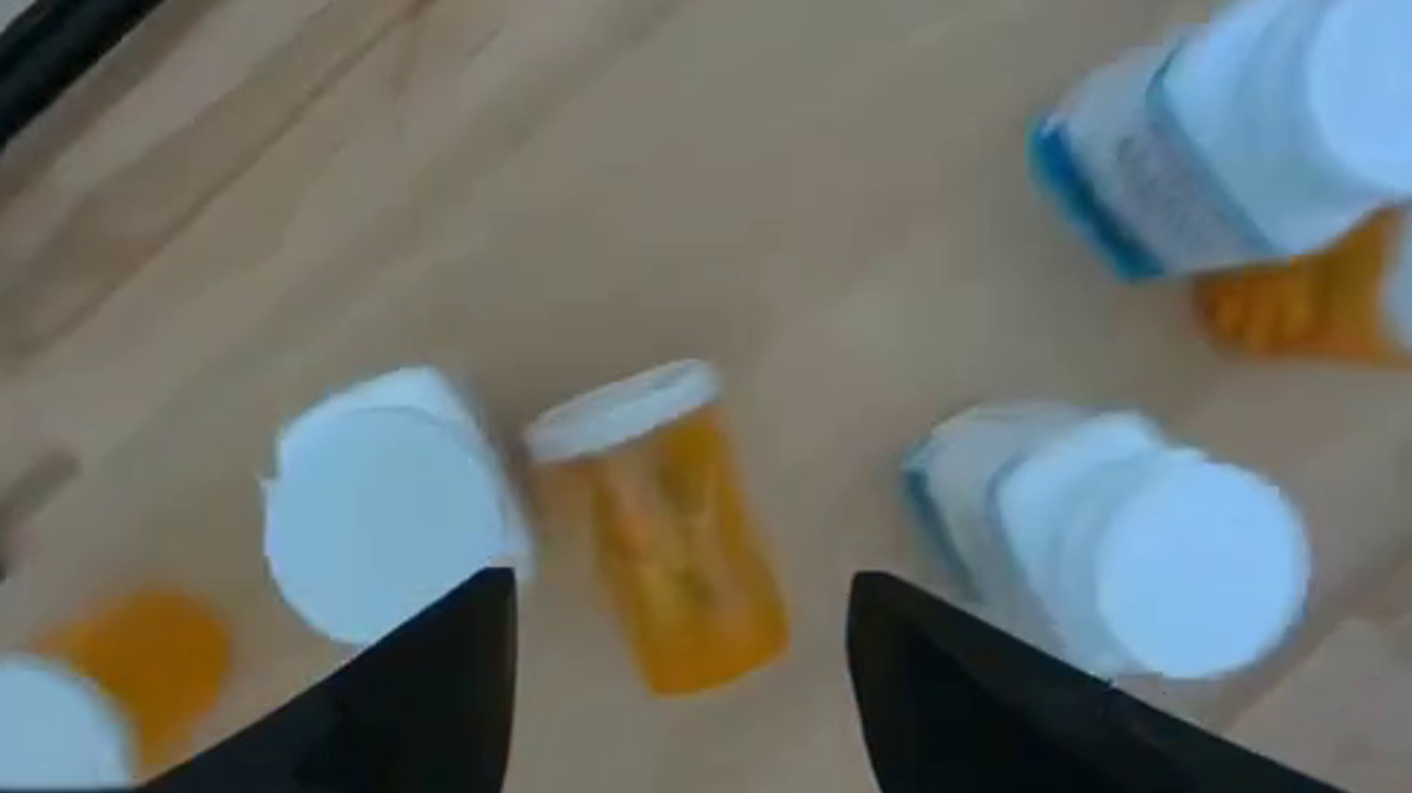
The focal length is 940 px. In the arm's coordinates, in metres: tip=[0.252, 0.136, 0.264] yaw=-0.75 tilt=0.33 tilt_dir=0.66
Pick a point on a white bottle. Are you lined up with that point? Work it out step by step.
White bottle: pixel (1312, 108)
Where the gripper would land: (640, 539)
Offset right in the picture ≈ 0.110 m
Offset up in the picture ≈ 0.077 m
Picture right, in the arm's axes = (cos(yaw), sin(yaw)) = (cos(-0.75), sin(-0.75)) = (0.732, -0.682)
Picture up, in the arm's axes = (-sin(yaw), cos(yaw)) = (0.682, 0.732)
Move = offset right × picture right + offset up × picture up = 0.110 × (0.732, -0.682) + 0.077 × (0.682, 0.732) = (0.133, -0.019) m
New position = tip + move = (0.252, 0.136) + (0.133, -0.019) = (0.385, 0.117) m
Distance to move = √(0.133² + (-0.019)²) = 0.134 m
Lined up (within 0.02 m)? 0.134 ≥ 0.02, so no
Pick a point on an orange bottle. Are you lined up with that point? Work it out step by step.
Orange bottle: pixel (629, 438)
Where the gripper would land: (640, 539)
Offset right in the picture ≈ -0.003 m
Offset up in the picture ≈ 0.022 m
Picture right, in the arm's axes = (cos(yaw), sin(yaw)) = (cos(-0.75), sin(-0.75)) = (0.732, -0.682)
Picture up, in the arm's axes = (-sin(yaw), cos(yaw)) = (0.682, 0.732)
Move = offset right × picture right + offset up × picture up = -0.003 × (0.732, -0.682) + 0.022 × (0.682, 0.732) = (0.013, 0.018) m
New position = tip + move = (0.252, 0.136) + (0.013, 0.018) = (0.265, 0.154) m
Distance to move = √(0.013² + 0.018²) = 0.022 m
Lined up (within 0.02 m)? 0.022 ≥ 0.02, so no
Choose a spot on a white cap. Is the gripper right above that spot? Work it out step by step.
White cap: pixel (7, 724)
Where the gripper would land: (640, 539)
Offset right in the picture ≈ -0.116 m
Offset up in the picture ≈ -0.029 m
Picture right, in the arm's axes = (cos(yaw), sin(yaw)) = (cos(-0.75), sin(-0.75)) = (0.732, -0.682)
Picture up, in the arm's axes = (-sin(yaw), cos(yaw)) = (0.682, 0.732)
Move = offset right × picture right + offset up × picture up = -0.116 × (0.732, -0.682) + (-0.029) × (0.682, 0.732) = (-0.105, 0.058) m
New position = tip + move = (0.252, 0.136) + (-0.105, 0.058) = (0.147, 0.194) m
Distance to move = √((-0.105)² + 0.058²) = 0.120 m
Lined up (within 0.02 m)? 0.120 ≥ 0.02, so no
